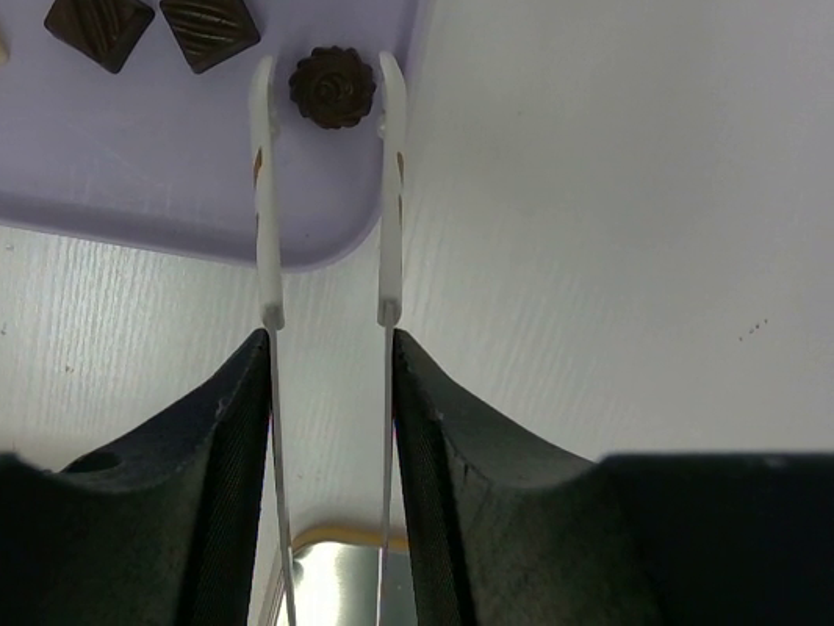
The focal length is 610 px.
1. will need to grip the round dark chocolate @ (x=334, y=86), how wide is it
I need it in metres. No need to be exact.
I'd say 0.03 m.
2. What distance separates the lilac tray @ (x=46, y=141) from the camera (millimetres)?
That's 222 mm.
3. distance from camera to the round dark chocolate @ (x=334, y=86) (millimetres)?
Looks like 207 mm.
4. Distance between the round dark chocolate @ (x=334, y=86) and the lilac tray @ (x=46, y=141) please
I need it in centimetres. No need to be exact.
About 11 cm, straight-line.
